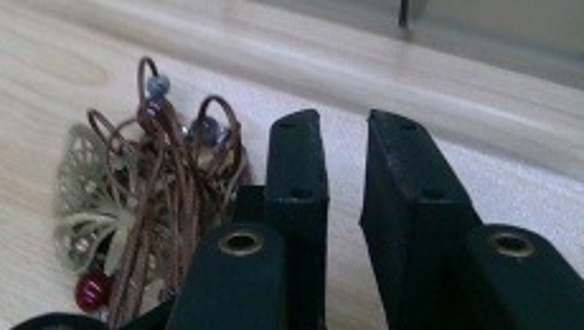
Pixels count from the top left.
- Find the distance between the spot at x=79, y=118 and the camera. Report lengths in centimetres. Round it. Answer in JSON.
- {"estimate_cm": 16}
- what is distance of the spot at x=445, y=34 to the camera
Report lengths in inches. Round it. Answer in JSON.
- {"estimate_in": 6}
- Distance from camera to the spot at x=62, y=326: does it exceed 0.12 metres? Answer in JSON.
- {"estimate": false}
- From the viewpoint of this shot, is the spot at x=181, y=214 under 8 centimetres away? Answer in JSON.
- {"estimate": false}
